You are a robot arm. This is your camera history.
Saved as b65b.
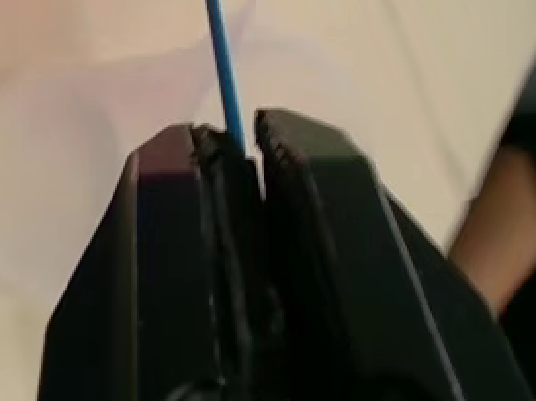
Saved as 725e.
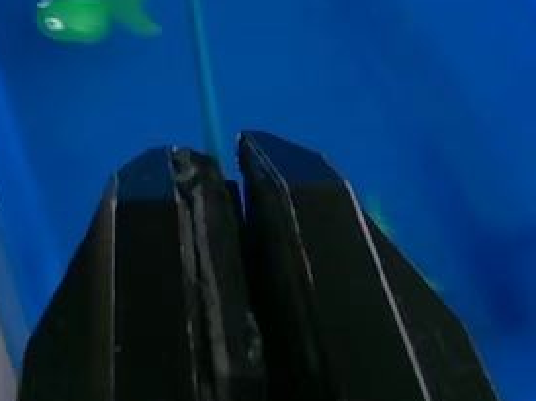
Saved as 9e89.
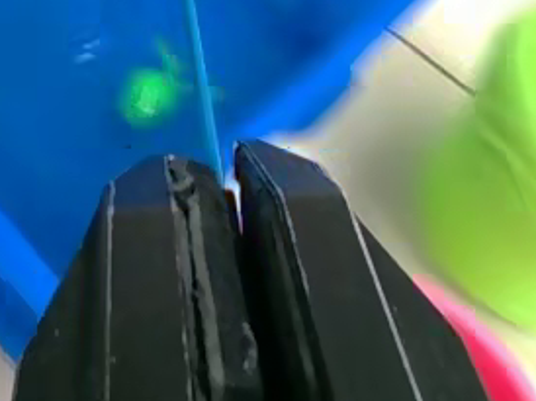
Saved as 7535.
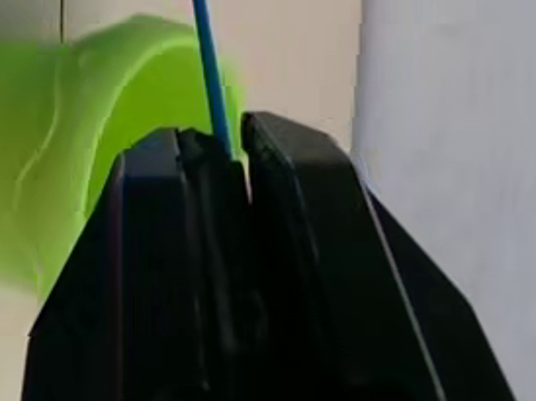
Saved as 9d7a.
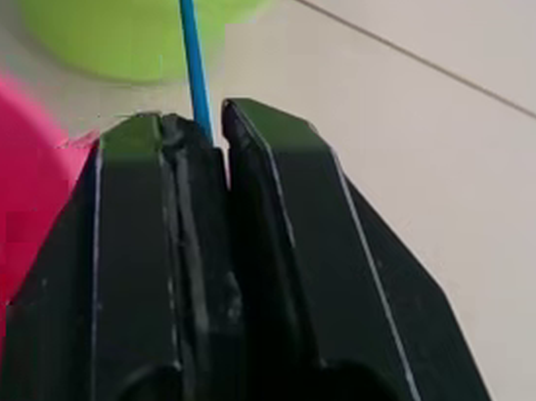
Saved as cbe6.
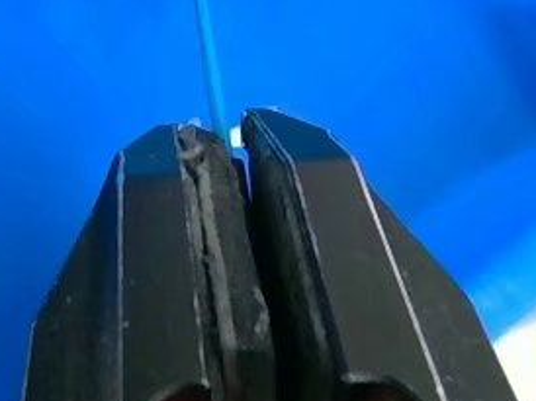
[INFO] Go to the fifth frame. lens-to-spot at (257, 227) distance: 0.069 metres
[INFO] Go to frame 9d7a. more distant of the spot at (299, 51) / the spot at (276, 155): the spot at (299, 51)
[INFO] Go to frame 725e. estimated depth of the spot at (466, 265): 0.290 metres
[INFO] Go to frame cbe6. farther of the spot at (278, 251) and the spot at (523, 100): the spot at (523, 100)
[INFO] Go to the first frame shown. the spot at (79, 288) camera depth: 0.066 metres
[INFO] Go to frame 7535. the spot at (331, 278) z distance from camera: 0.064 metres
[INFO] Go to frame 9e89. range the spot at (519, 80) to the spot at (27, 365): 0.210 metres
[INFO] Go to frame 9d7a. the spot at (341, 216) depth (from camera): 0.069 metres
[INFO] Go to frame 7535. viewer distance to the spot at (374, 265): 0.066 metres
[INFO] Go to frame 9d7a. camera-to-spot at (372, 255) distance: 0.067 metres
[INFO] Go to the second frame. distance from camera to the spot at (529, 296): 0.288 metres
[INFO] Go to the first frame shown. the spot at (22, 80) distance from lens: 0.257 metres
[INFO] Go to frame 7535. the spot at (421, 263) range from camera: 0.069 metres
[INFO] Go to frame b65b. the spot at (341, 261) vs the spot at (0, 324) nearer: the spot at (341, 261)
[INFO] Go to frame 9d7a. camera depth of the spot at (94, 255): 0.063 metres
